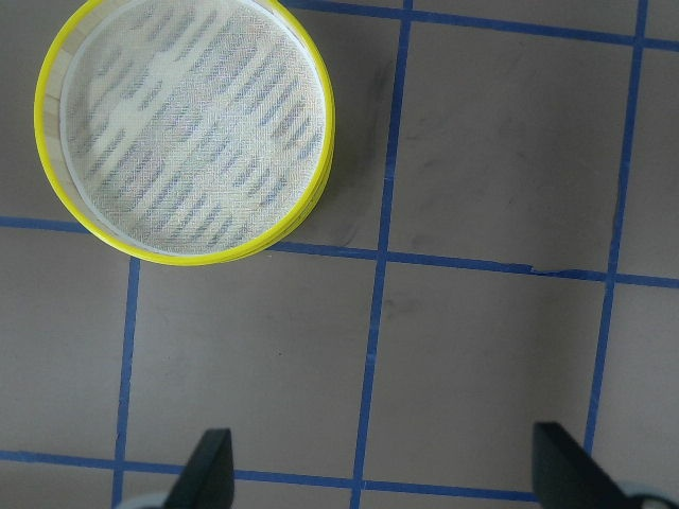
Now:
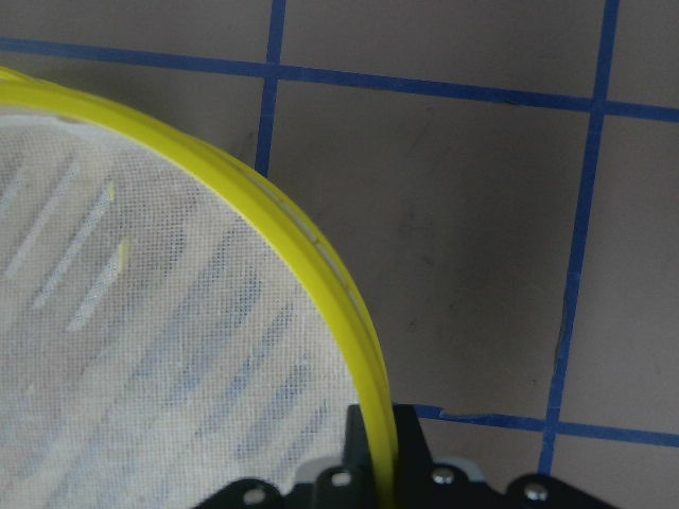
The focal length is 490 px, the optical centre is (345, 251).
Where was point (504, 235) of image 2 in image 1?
[575, 135]
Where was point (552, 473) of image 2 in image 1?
[612, 313]
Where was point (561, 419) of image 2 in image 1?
[618, 271]
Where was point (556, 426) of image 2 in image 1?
[614, 277]
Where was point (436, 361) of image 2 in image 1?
[528, 230]
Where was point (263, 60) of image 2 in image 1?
[401, 7]
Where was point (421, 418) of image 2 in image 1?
[518, 274]
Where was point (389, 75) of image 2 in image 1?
[492, 18]
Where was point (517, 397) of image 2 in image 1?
[586, 255]
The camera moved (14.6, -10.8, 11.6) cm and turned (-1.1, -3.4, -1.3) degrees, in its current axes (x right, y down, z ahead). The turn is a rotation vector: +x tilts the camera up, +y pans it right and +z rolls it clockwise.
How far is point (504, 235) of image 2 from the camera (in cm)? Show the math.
Match in image 1: (575, 135)
Lens distortion: small
Without the rotation = (575, 135) rotated by (1.1, 3.4, 1.3) degrees = (616, 127)
Disparity in x = 616 - 504 = 112 px
Pixels from centre = 616 - 345 = 271 px
Depth = (focal length * move right - pixels from centre * move ahead) / disparity = (490 * 14.6 - 271 * 11.6) / 112 = (7154 - 3143.6) / 112 = 4010.4 / 112 = 35.8 cm
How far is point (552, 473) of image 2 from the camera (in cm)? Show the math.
Match in image 1: (612, 313)
Lens distortion: small
Without the rotation = (612, 313) rotated by (1.1, 3.4, 1.3) degrees = (649, 312)
Disparity in y = 312 - 473 = -161 px
Pixels from centre = 312 - 251 = 61 px
Depth = (focal length * move down - pixels from centre * move ahead) / disparity = (490 * (-10.8) - 61 * 11.6) / (-161) = (-5292 - 707.6) / (-161) = -5999.6 / (-161) = 37.3 cm
